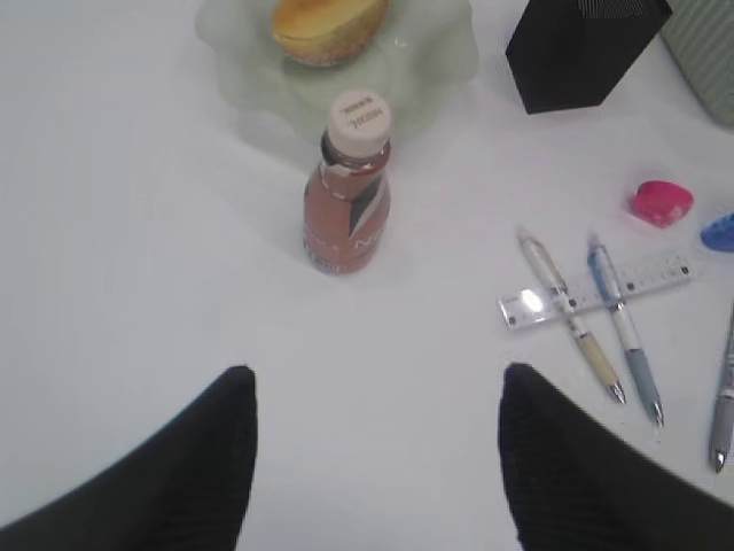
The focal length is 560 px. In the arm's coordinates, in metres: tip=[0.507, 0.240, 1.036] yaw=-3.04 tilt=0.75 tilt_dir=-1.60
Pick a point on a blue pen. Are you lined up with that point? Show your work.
Blue pen: at (604, 274)
Where the gripper would land if lowered straight down: (322, 456)
Error right in the picture ≈ 0.212 m
Error up in the picture ≈ 0.133 m
Picture right, in the arm's axes = (cos(yaw), sin(yaw)) = (cos(-3.04), sin(-3.04)) = (-0.995, -0.101)
Picture up, in the arm's axes = (-sin(yaw), cos(yaw)) = (0.101, -0.995)
Move = error right × picture right + error up × picture up = 0.212 × (-0.995, -0.101) + 0.133 × (0.101, -0.995) = (-0.198, -0.154) m
New position = tip + move = (0.507, 0.240) + (-0.198, -0.154) = (0.309, 0.086) m
Length of the move = √((-0.198)² + (-0.154)²) = 0.251 m
Lined up (within 0.02 m)? 0.251 ≥ 0.02, so no
